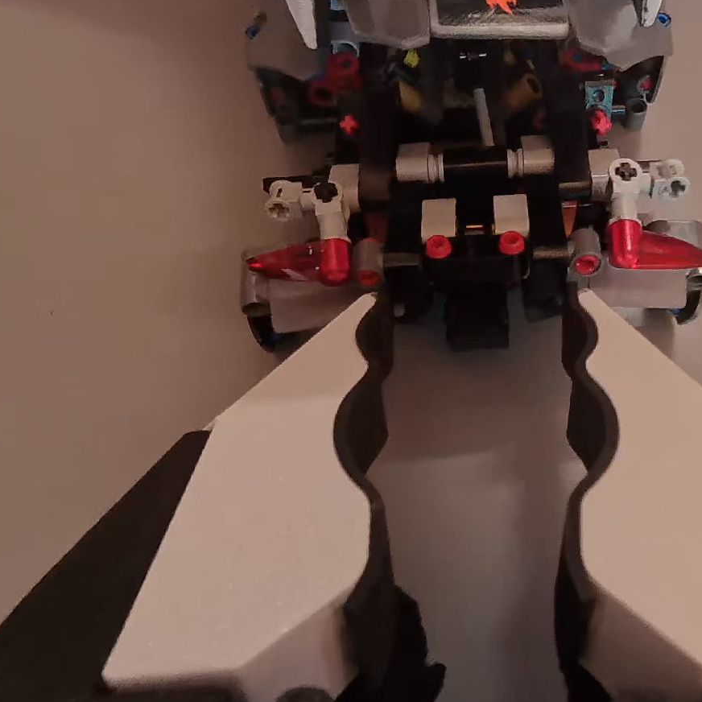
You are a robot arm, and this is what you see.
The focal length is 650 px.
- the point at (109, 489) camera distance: 18.5cm
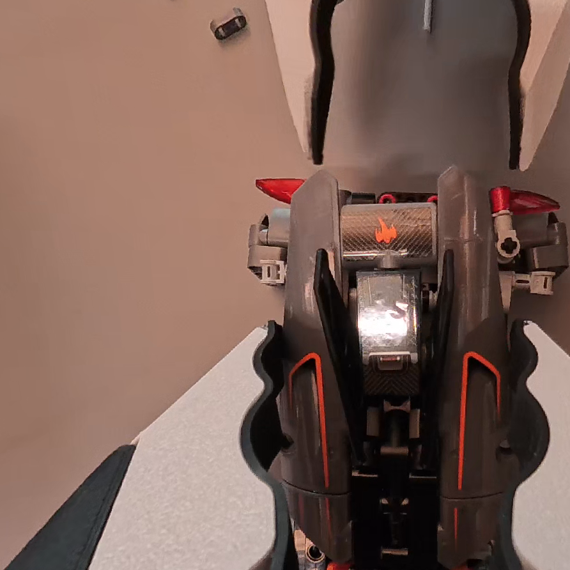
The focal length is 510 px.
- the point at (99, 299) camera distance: 24.9cm
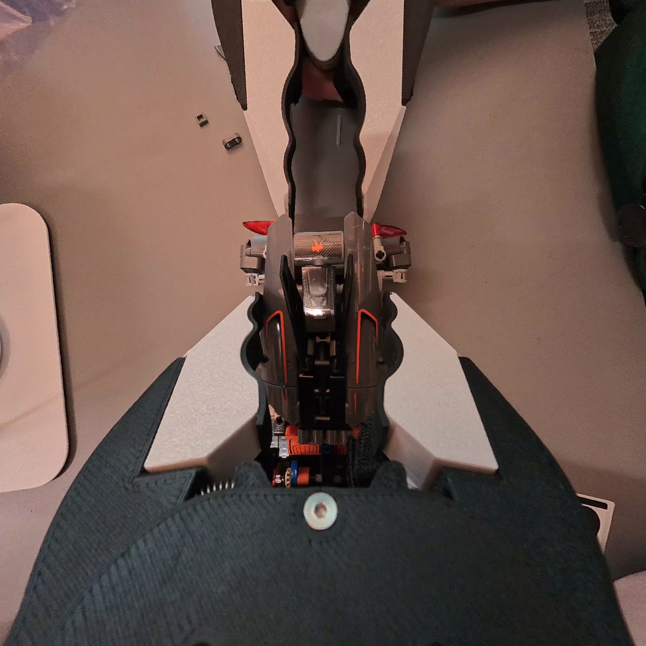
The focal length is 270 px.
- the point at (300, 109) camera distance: 22.4cm
